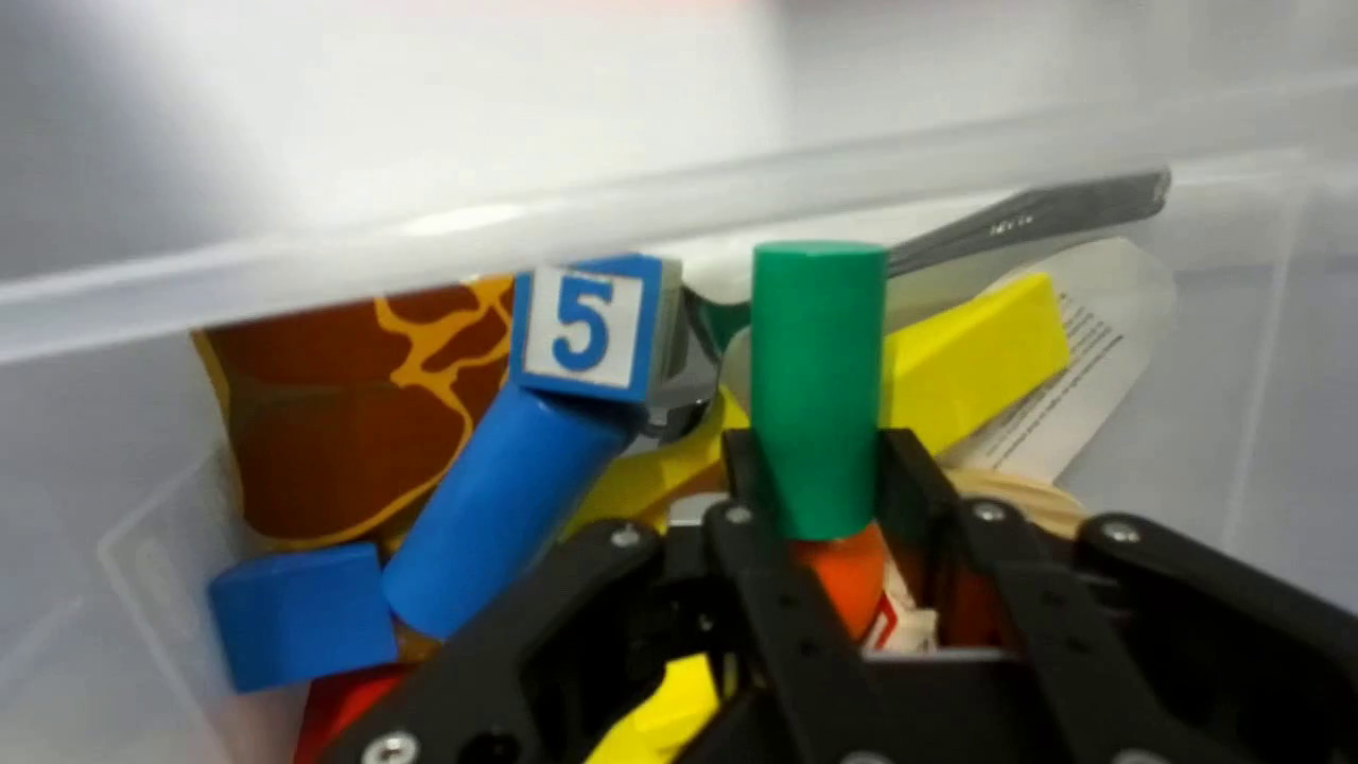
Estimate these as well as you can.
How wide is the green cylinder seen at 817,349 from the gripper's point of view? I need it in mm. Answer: 27 millimetres.
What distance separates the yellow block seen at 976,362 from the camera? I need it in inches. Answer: 7.5 inches.
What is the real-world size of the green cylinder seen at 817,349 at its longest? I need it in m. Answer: 0.062 metres.
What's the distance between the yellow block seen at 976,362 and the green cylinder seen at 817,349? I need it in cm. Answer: 5.9 centimetres.
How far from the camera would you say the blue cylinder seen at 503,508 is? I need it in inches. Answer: 6.6 inches.
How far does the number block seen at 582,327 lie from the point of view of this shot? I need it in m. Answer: 0.156 metres.
